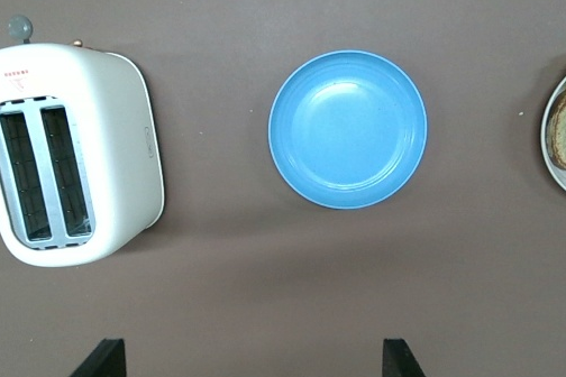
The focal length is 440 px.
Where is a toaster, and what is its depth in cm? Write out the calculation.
Location: (63, 125)
Edge pixels: (47, 44), (89, 261)
Span in pixels = √((89 − 47)² + (261 − 44)²) = 221 px
Physical span ≈ 21.4 cm
Distance from the camera = focal length × physical span ÷ span in pixels = 440 × 21.4 ÷ 221 = 42.6 cm
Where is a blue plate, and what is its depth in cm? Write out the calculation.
Location: (348, 117)
Edge pixels: (268, 129), (426, 129)
Span in pixels = 426 − 268 = 158 px
Physical span ≈ 19.7 cm
Distance from the camera = focal length × physical span ÷ span in pixels = 440 × 19.7 ÷ 158 = 54.9 cm
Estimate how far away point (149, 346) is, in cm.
63.3
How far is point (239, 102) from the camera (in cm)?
56.5
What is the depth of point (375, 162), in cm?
56.7
